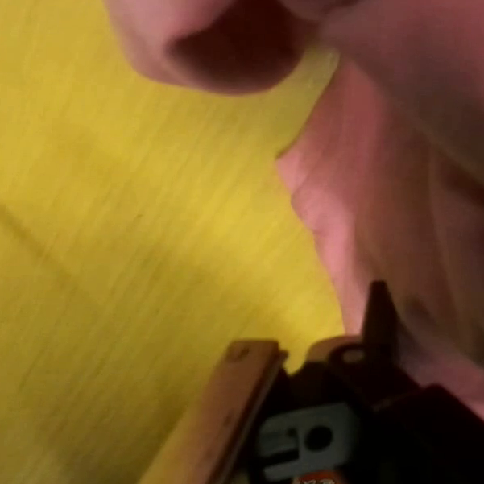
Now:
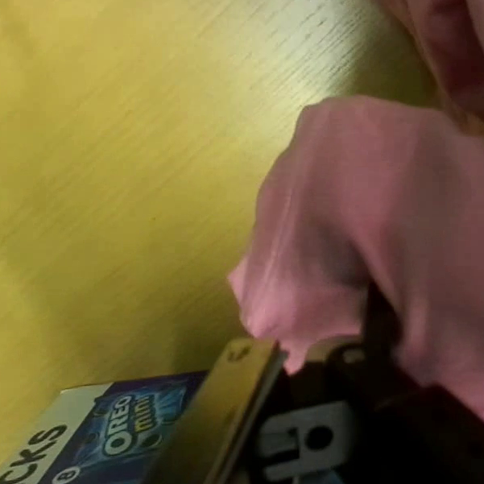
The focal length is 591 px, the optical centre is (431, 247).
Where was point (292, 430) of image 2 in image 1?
on the gripper
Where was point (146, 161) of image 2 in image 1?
out of view
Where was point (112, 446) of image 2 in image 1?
out of view
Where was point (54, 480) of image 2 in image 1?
out of view
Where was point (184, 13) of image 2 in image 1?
out of view
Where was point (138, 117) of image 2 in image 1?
out of view
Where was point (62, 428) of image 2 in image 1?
out of view
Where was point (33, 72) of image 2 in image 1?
out of view
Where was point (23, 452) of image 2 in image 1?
out of view
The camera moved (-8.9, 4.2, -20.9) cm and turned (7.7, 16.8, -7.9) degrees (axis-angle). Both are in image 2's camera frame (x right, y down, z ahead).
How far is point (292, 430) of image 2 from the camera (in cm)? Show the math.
Match in image 1: it moves with the camera, so can't triangulate
Depth ≈ 11.2 cm
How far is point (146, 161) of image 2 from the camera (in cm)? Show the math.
Match in image 1: out of view, so can't triangulate
Depth ≈ 37.3 cm
